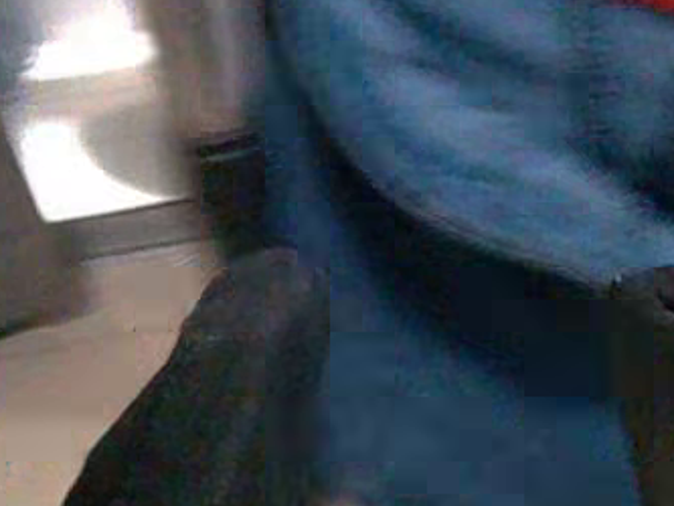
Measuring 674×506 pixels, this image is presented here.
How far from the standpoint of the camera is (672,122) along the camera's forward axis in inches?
10.07

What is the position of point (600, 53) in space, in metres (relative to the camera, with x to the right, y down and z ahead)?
(0.087, -0.066, 0.263)

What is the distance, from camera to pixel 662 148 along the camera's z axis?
0.260 meters

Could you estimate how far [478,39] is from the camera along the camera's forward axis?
0.928 feet

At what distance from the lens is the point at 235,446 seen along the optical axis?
0.065 metres

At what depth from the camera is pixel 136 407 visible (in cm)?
7.3

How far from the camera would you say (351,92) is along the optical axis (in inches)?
10.56

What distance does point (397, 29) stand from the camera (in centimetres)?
29.3

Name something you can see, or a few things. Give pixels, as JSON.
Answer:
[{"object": "blue jeans", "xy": [598, 154]}]

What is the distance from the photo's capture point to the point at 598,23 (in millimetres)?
263
